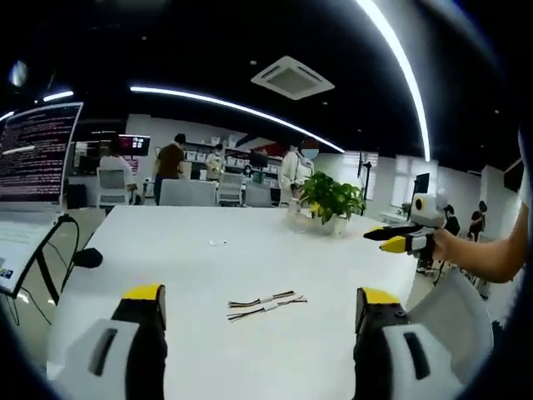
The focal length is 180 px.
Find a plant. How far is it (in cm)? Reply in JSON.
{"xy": [330, 199], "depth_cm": 85.7}
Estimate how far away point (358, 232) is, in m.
1.051
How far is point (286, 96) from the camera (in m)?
2.834
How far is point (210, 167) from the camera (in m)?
4.311
